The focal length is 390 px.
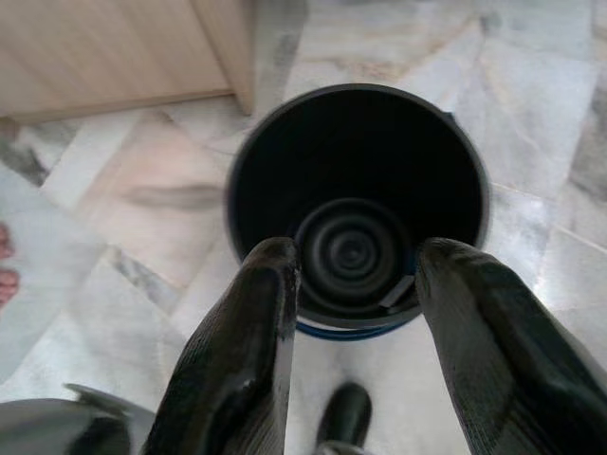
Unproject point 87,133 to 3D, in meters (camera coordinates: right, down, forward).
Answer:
(-0.480, -0.199, 0.861)

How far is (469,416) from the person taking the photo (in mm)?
73

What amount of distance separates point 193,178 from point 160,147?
11.4 centimetres

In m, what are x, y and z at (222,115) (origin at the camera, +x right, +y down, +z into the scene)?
(-0.172, -0.230, 0.828)

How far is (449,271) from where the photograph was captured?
0.256ft

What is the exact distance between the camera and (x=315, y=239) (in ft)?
2.239

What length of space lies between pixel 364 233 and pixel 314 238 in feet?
0.292

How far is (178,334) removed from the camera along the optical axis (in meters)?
0.686

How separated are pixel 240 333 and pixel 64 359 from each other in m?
0.805

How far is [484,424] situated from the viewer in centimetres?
6.8

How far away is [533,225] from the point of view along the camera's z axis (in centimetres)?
67.4

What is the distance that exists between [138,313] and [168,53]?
458mm

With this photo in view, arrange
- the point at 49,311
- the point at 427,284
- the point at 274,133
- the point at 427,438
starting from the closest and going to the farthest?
1. the point at 427,284
2. the point at 274,133
3. the point at 427,438
4. the point at 49,311

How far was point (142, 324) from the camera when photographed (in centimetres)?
70.0

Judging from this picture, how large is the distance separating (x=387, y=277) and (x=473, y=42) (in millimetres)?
541

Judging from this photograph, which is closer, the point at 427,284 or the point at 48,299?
the point at 427,284

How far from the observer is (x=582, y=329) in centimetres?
61.7

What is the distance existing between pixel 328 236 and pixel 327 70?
1.247ft

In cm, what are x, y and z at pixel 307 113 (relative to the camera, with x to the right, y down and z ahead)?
(0.7, -13.3, 47.2)

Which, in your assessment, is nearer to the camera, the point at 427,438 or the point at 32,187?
the point at 427,438

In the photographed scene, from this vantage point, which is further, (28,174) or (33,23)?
(28,174)

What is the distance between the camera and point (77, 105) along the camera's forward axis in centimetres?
77.8

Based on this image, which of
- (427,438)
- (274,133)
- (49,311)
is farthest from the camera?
(49,311)
